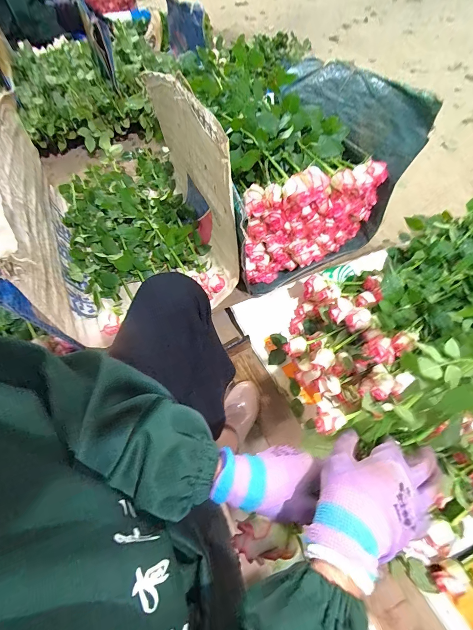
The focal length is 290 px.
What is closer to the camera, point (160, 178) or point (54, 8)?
point (160, 178)

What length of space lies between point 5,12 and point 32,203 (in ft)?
4.646

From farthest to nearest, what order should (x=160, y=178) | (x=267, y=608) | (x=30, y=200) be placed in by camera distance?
1. (x=160, y=178)
2. (x=30, y=200)
3. (x=267, y=608)

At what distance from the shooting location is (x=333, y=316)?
66.2 centimetres

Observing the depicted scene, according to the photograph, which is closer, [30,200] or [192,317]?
[192,317]

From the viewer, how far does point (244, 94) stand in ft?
2.435

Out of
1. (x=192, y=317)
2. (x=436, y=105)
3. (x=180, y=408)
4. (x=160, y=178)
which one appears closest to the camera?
(x=180, y=408)

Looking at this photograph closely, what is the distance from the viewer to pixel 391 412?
323mm

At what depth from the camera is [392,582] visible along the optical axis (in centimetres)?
51.6

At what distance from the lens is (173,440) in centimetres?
27.8

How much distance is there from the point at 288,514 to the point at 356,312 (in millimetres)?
464

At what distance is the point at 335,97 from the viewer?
0.779 metres

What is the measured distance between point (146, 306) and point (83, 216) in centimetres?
63.0

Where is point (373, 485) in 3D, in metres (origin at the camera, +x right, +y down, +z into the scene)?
(0.121, 0.150, 0.255)

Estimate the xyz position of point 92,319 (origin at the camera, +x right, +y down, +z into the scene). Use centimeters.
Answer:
(-33.6, 1.1, 67.8)

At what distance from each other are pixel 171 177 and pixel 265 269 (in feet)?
1.728

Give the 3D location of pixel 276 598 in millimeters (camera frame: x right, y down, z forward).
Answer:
(30, 211, 216)

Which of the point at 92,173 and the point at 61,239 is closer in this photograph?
the point at 61,239

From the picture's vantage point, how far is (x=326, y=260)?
31.57 inches

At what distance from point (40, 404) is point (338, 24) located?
9.218ft

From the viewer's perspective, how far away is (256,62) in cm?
86.1

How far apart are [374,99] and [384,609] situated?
1.040 metres

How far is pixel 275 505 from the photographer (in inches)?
11.31
